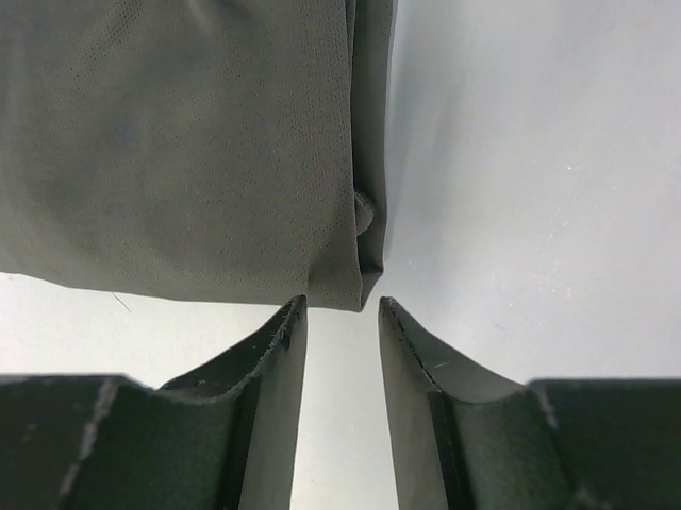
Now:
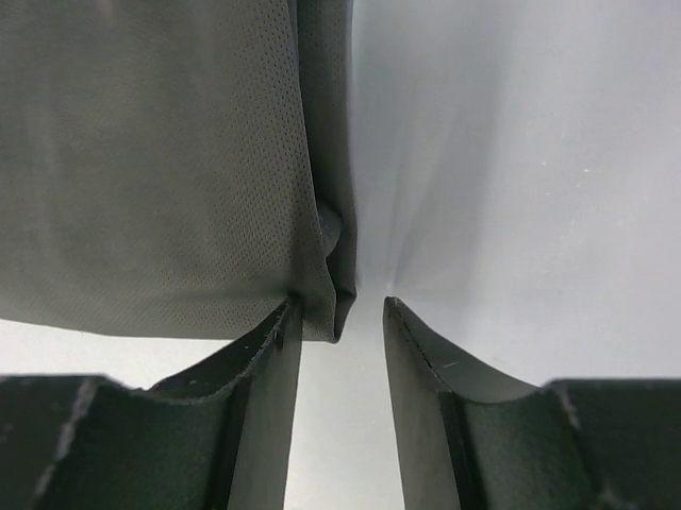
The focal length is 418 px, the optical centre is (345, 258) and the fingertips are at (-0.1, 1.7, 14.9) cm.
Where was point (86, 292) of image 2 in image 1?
[158, 256]
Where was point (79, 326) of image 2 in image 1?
[145, 288]
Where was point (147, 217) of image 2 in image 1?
[220, 197]
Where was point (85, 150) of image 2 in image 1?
[175, 138]
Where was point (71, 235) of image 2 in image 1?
[153, 207]
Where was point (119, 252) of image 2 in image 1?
[193, 220]
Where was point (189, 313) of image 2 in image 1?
[240, 281]
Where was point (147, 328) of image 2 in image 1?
[202, 293]
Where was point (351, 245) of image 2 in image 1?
[382, 227]
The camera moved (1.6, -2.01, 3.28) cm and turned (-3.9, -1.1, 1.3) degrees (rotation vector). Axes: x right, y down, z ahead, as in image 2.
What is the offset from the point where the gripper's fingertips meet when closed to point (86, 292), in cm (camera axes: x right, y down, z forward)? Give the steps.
Match in image 1: (158, 256)
Lens distortion: small
Corrected for the turn = (158, 256) rotated by (3.9, 1.1, -1.3) degrees = (167, 232)
Shift in x = 167 - 86 = 81 px
Pixels from centre = 167 - 345 = -178 px
Depth = (focal length * move right - pixels from centre * move ahead) / shift = (418 * 1.6 - (-178) * 3.28) / 81 = (668.8 - (-583.84)) / 81 = 1252.64 / 81 = 15.5 cm
Right of the camera ≈ -9.8 cm
Down from the camera ≈ 1.3 cm
From the fingertips = (right, down, depth) - fingertips = (-9.8, 1.3, 15.5) - (-0.1, 1.7, 14.9) = (-9.7, -0.4, 0.6) cm
Between the fingers? no
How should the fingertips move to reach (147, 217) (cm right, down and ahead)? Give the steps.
Match in image 1: (220, 197)
Lens distortion: small
Corrected for the turn = (220, 197) rotated by (3.9, 1.1, -1.3) degrees = (226, 171)
Shift in x = 226 - 147 = 79 px
Pixels from centre = 226 - 345 = -119 px
Depth = (focal length * move right - pixels from centre * move ahead) / shift = (418 * 1.6 - (-119) * 3.28) / 79 = (668.8 - (-390.32)) / 79 = 1059.12 / 79 = 13.4 cm
Right of the camera = (x - centre x) * depth / focal length = (147 - 345) * 13.4 / 418 = -6.3 cm
Down from the camera = (y - centre y) * depth / focal length = (217 - 258) * 13.4 / 418 = -1.3 cm
From the fingertips = (right, down, depth) - fingertips = (-6.3, -1.3, 13.4) - (-0.1, 1.7, 14.9) = (-6.2, -3.0, -1.5) cm
Between the fingers? no
